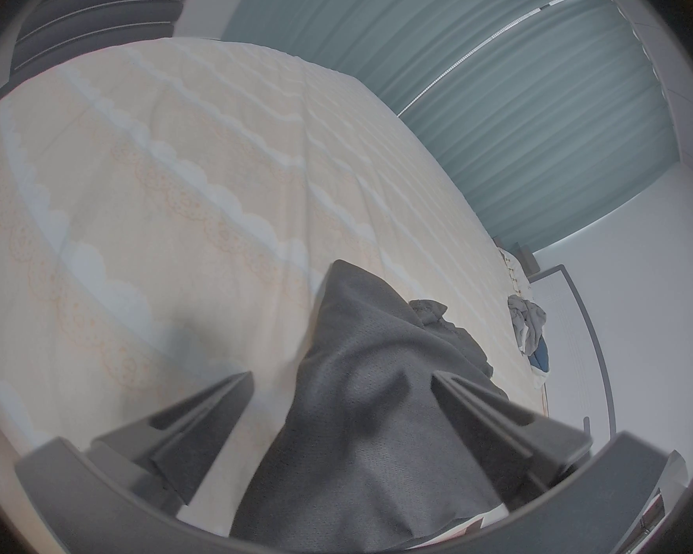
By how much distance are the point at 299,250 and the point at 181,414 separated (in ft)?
0.35

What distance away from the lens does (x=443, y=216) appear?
0.45 meters

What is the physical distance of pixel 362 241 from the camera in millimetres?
181

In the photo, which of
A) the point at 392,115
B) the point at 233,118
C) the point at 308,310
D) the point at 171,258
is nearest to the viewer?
the point at 171,258

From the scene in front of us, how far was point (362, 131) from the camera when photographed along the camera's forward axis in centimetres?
34.2

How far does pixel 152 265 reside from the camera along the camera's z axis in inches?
2.75

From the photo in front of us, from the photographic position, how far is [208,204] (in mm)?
99

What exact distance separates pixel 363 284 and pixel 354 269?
0.01 metres

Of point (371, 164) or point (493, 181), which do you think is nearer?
point (371, 164)

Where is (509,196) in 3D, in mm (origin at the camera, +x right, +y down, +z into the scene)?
(1316, -647, 1323)

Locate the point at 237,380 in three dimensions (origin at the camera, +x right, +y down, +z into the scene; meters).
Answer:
(-0.046, 0.044, 0.074)

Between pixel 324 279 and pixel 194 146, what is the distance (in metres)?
0.13

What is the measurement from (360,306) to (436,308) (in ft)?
0.35

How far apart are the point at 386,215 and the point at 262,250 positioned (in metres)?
0.17

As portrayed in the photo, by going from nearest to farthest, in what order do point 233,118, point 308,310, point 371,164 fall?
1. point 308,310
2. point 233,118
3. point 371,164

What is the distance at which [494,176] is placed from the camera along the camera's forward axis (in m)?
1.26

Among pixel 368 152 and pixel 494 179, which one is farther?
pixel 494 179

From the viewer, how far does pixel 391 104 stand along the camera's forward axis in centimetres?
113.9

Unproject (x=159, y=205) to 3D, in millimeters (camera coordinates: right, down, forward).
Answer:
(-97, -38, 79)

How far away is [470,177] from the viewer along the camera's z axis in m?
1.33

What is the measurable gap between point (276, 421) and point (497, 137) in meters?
1.80

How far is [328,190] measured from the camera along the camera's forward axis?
18.0 cm
